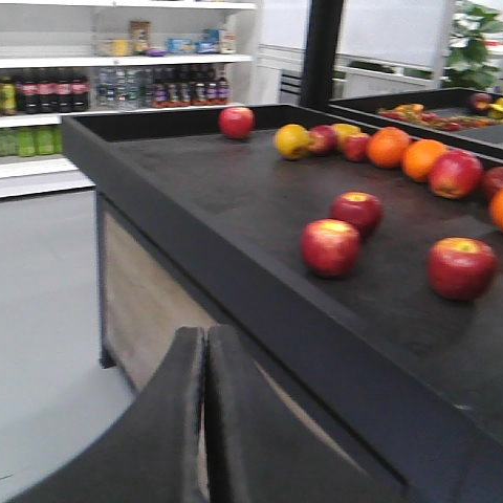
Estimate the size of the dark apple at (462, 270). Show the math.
Physical size ~ 8.1 cm
Endpoints: (462, 237), (462, 300)
Size in pixels = 300 - 237 = 63 px
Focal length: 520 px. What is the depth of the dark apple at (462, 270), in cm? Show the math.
Distance = focal length * physical size / size in pixels = 520 * 8.1 / 63 = 66.9 cm
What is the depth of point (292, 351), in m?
0.576
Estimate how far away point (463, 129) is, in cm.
156.3
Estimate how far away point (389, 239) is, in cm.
85.6
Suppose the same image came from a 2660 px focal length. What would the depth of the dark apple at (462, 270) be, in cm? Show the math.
Distance = focal length * physical size / size in pixels = 2660 * 8.1 / 63 = 342.0 cm
